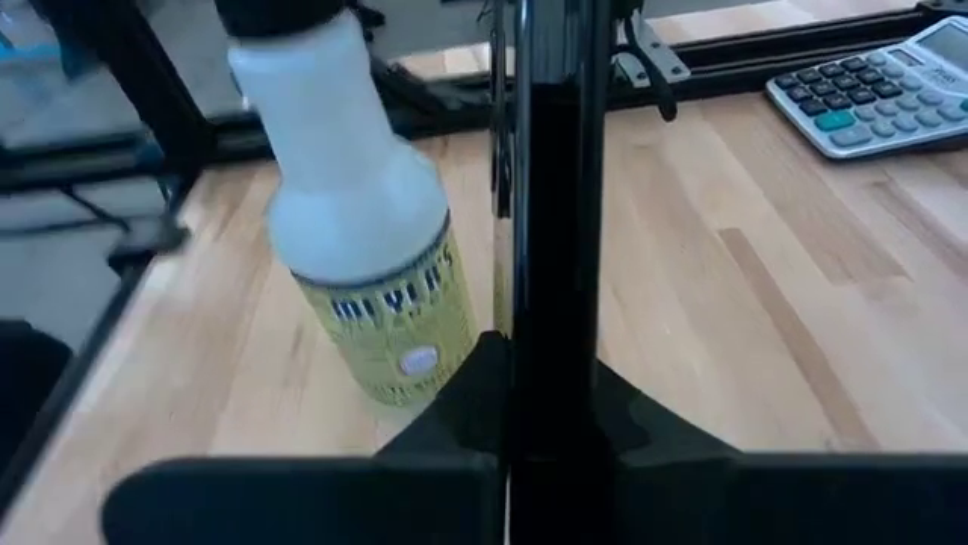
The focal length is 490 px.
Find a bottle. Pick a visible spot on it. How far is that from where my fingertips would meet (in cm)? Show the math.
Where the fingertips would meet: at (529, 356), depth: about 10.9 cm
Bottle: at (357, 214), depth: about 16.6 cm
Forward = object depth - fingertip depth = 16.6 - 10.9 = 5.7 cm
Right of the fingertips: about -5.2 cm
Down from the fingertips: about -3.8 cm
Distance = sqrt(forward^2 + right^2 + down^2) = sqrt(5.7^2 + (-5.2)^2 + (-3.8)^2) = 8.6 cm
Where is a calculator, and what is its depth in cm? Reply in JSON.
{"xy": [874, 103], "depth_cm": 35.4}
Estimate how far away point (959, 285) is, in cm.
26.5
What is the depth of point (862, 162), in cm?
34.1
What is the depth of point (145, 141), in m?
0.446
